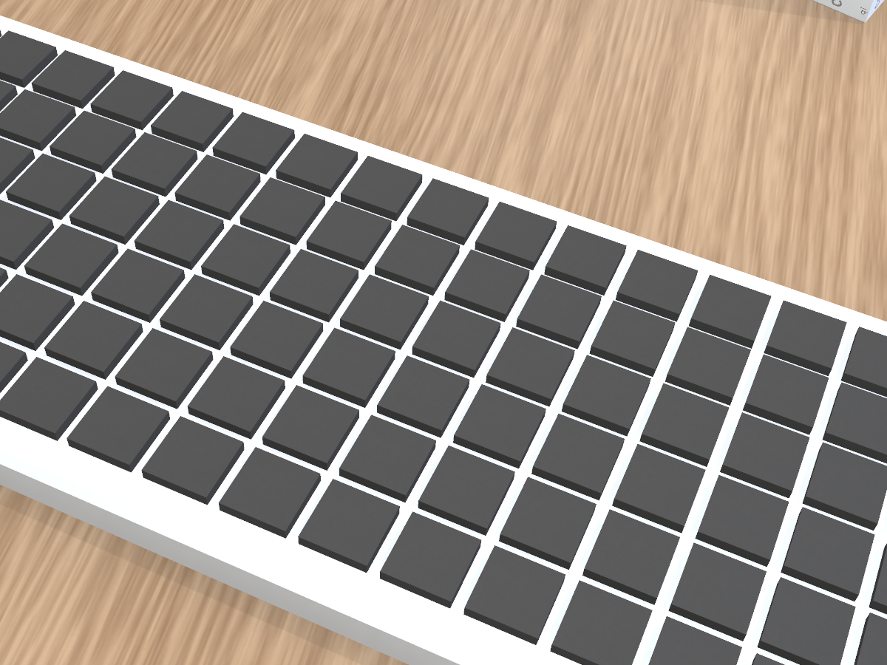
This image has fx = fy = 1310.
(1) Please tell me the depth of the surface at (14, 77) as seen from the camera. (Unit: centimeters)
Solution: 36.2 centimetres
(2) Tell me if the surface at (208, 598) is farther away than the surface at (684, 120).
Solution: no
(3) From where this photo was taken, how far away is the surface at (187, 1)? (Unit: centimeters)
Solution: 41.4 centimetres
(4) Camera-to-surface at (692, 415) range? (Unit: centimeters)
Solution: 29.9 centimetres
